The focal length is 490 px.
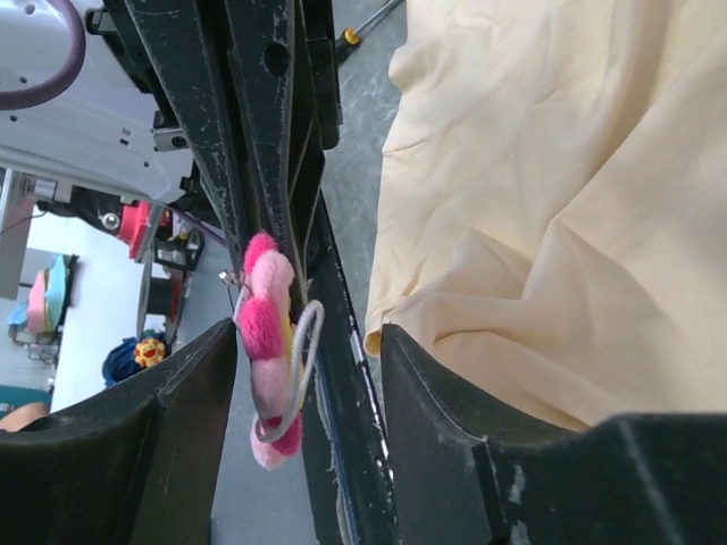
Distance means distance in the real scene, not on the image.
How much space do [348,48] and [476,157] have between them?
281 mm

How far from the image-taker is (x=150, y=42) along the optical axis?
135 mm

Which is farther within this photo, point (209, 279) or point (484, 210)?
point (209, 279)

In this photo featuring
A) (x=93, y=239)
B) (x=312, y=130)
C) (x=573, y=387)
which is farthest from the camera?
(x=93, y=239)

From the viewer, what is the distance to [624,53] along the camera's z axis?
0.826 ft

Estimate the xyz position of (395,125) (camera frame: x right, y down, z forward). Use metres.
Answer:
(0.028, -0.129, 0.437)

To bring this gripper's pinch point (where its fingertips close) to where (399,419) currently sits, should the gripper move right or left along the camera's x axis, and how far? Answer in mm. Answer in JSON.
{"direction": "right", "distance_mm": 25}

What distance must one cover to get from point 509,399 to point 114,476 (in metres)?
0.212

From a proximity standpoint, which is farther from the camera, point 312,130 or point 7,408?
point 7,408

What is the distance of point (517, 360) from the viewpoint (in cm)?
23.0

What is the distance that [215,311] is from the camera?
0.785 meters

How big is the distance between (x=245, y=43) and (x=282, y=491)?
0.450 m

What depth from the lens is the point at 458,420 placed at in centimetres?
7.5

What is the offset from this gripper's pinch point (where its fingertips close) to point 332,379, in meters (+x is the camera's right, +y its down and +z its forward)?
(-0.012, 0.080, 0.304)

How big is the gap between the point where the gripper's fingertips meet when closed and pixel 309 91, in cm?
8.8

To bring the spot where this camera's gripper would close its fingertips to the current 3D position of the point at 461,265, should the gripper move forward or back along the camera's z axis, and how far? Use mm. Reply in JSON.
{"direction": "forward", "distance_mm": 114}

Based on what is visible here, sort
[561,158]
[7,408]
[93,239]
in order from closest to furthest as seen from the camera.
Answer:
[561,158], [7,408], [93,239]

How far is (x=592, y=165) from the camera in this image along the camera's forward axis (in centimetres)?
25.9

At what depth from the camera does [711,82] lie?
8.73 inches

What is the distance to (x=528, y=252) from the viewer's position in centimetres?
29.2

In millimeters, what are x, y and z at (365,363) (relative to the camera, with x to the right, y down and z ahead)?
(1, 77, 417)

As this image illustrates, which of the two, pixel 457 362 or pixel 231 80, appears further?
pixel 457 362

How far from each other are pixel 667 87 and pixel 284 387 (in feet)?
0.732

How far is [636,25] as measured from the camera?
9.87 inches

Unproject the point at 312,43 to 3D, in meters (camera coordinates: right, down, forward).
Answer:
(-0.018, -0.081, 0.173)

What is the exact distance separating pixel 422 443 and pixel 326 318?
1.320ft

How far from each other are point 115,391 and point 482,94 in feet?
1.090
